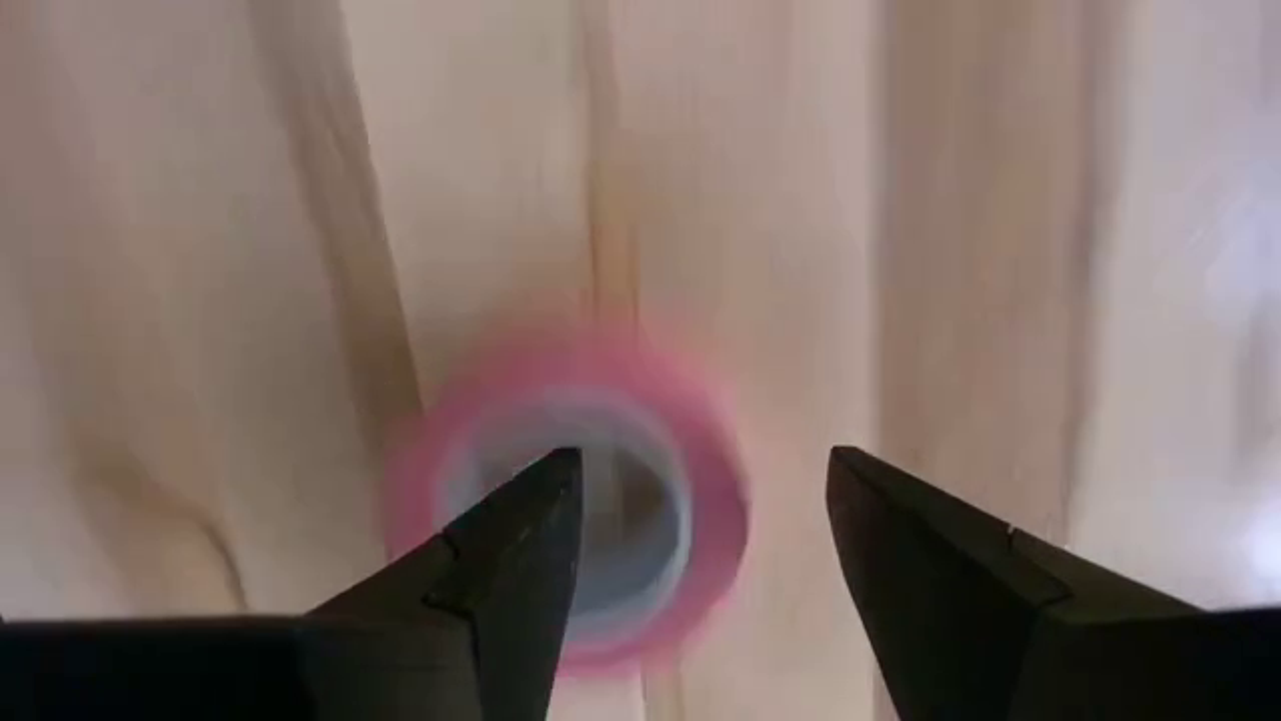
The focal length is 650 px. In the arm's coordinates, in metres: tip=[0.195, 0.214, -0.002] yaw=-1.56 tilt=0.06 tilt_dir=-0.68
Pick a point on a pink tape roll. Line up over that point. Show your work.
Pink tape roll: at (597, 363)
Where the gripper would land: (712, 450)
Offset right in the picture ≈ -0.021 m
Offset up in the picture ≈ 0.015 m
Picture right, in the arm's axes = (cos(yaw), sin(yaw)) = (cos(-1.56), sin(-1.56)) = (0.011, -1.000)
Picture up, in the arm's axes = (-sin(yaw), cos(yaw)) = (1.000, 0.011)
Move = offset right × picture right + offset up × picture up = -0.021 × (0.011, -1.000) + 0.015 × (1.000, 0.011) = (0.015, 0.021) m
Goal = tip + move = (0.195, 0.214) + (0.015, 0.021) = (0.210, 0.235) m
Length of the move = √(0.015² + 0.021²) = 0.026 m
Already lined up (within 0.02 m)? 0.026 ≥ 0.02, so no
